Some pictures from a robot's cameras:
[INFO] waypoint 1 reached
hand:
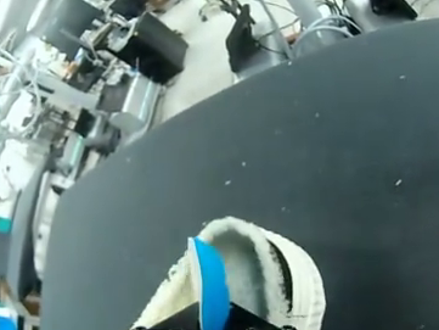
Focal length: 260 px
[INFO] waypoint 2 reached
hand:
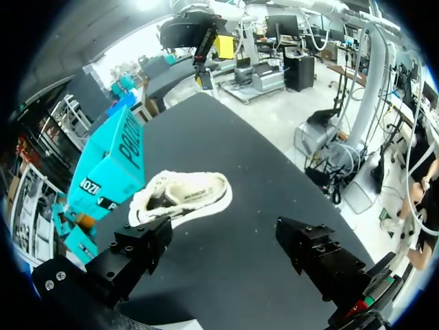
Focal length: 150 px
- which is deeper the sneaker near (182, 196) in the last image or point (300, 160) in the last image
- Point (300, 160) in the last image lies farther out.
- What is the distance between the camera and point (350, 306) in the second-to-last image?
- About 10.6 cm from the camera.
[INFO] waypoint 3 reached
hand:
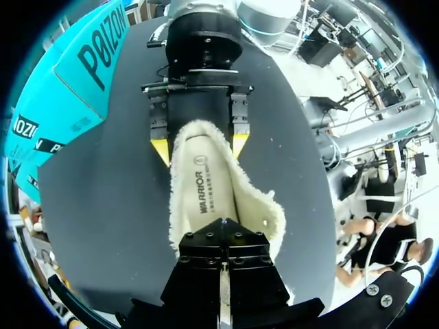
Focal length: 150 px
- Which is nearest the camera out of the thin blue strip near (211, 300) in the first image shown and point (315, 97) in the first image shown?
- The nearer one is the thin blue strip near (211, 300) in the first image shown.
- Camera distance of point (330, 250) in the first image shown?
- 12.8 cm from the camera.
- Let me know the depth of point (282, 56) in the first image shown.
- Point (282, 56) in the first image shown sits about 89.3 cm away.
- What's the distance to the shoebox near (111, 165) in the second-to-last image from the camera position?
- 28.9 cm, roughly.
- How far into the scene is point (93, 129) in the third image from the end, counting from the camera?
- About 204.4 cm from the camera.
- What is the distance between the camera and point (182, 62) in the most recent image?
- Close to 12.1 cm.
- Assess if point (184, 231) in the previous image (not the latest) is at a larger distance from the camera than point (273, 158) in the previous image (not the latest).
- No.
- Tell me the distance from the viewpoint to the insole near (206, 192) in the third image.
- About 16.3 cm from the camera.
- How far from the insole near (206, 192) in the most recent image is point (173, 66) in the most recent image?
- They're about 15.2 cm apart.
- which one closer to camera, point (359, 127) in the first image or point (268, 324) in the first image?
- Point (268, 324) in the first image.
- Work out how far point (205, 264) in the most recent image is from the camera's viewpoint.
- 6.5 cm or so.
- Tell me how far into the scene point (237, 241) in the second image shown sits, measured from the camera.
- Depth: 25.4 cm.
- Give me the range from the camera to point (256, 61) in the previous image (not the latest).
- Close to 165.9 cm.
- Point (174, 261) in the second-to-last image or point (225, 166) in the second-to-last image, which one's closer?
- That's point (174, 261) in the second-to-last image.
